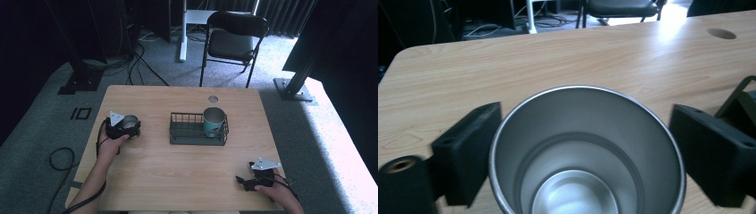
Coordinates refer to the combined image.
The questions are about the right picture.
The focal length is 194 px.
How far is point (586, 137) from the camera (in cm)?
10.7
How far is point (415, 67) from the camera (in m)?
0.263
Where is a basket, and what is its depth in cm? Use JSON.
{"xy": [743, 95], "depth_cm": 17.4}
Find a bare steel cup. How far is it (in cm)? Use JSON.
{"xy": [585, 177], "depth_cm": 11.6}
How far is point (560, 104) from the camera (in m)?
0.097
